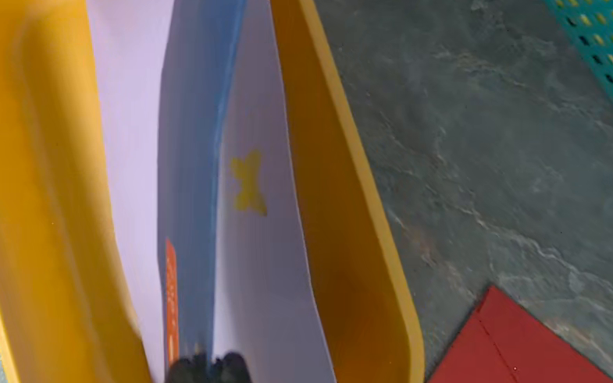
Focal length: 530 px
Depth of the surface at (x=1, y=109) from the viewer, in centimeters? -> 23.9 centimeters.
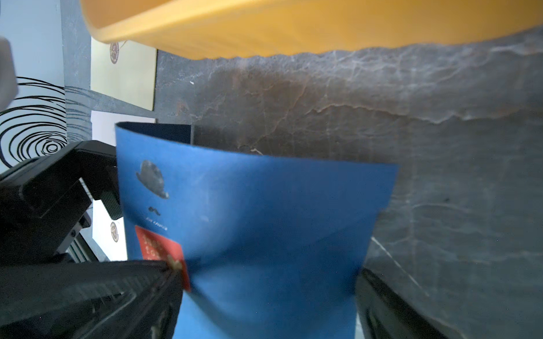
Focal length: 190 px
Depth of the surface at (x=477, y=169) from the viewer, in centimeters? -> 7.2 centimeters.
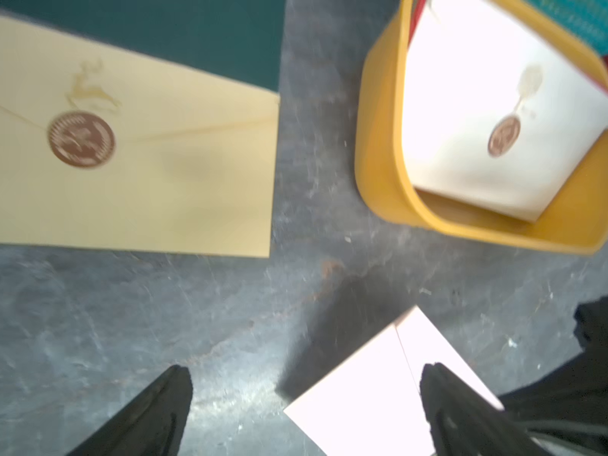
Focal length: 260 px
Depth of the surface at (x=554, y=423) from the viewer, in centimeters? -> 15.5 centimeters.
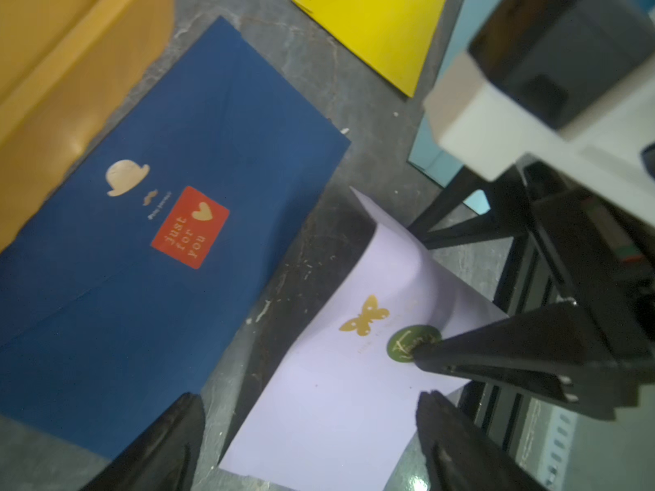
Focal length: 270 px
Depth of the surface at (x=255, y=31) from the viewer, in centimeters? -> 17.4 centimeters.
